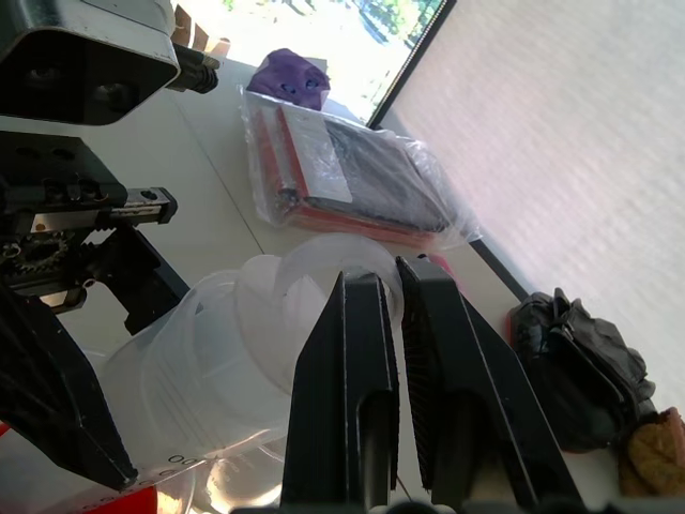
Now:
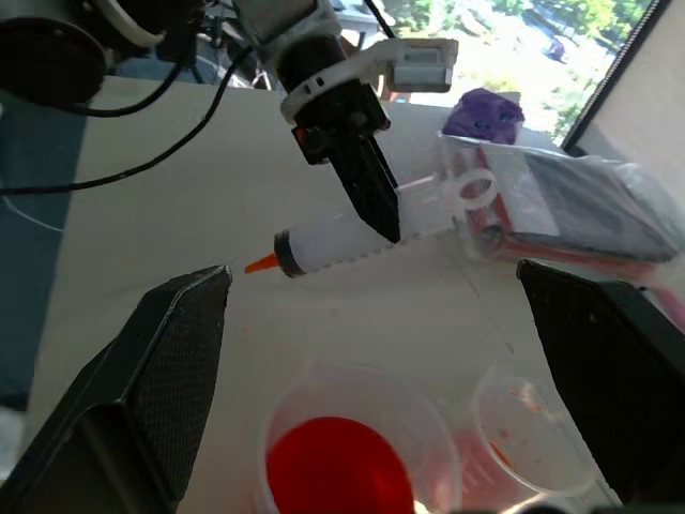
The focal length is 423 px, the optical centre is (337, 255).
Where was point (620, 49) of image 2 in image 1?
[415, 43]
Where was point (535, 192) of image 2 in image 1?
[333, 158]
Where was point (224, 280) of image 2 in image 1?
on the gripper
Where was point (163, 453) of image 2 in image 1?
on the gripper
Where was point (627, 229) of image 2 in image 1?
[411, 201]
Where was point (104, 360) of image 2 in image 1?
on the gripper
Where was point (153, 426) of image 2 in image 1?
on the gripper
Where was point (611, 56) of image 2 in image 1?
[408, 47]
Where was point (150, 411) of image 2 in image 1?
on the gripper
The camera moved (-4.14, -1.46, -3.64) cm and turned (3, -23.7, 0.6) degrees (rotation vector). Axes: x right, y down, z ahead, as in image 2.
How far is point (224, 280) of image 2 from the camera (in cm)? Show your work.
Same point in image 1: it moves with the camera, so can't triangulate
Depth ≈ 9.8 cm
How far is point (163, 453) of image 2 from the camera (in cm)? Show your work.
Same point in image 1: it moves with the camera, so can't triangulate
Depth ≈ 6.3 cm
